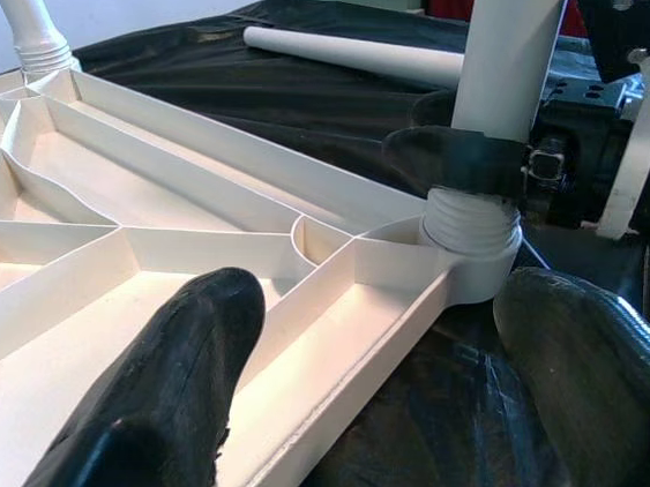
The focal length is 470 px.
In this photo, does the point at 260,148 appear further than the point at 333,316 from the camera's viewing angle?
Yes

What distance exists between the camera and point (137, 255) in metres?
0.25

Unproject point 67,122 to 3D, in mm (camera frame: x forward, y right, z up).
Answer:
(398, -213, 100)

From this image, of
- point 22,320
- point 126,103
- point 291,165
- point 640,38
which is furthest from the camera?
point 126,103

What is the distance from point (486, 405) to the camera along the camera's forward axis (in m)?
0.20

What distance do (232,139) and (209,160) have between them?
3.4cm

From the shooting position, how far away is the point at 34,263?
256 mm

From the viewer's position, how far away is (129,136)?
0.34 m

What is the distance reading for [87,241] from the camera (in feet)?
0.81

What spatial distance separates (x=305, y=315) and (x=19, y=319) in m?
0.13

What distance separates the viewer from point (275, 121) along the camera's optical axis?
434 mm

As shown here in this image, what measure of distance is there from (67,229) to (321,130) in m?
0.23

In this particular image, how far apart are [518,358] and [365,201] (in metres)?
0.19

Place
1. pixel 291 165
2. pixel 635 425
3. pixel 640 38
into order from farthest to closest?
pixel 291 165
pixel 640 38
pixel 635 425

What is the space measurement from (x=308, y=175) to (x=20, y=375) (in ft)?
0.60

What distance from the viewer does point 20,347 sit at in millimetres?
219

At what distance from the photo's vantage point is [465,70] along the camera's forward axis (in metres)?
0.19

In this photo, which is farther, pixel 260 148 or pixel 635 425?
pixel 260 148

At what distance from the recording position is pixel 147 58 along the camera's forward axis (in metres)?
0.59

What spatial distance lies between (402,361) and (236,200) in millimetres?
138

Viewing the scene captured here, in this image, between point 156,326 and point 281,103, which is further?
point 281,103

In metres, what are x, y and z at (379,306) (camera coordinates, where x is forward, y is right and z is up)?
(0.231, 0.027, -0.031)

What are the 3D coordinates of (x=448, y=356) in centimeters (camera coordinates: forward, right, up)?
(21.5, 5.7, -5.2)
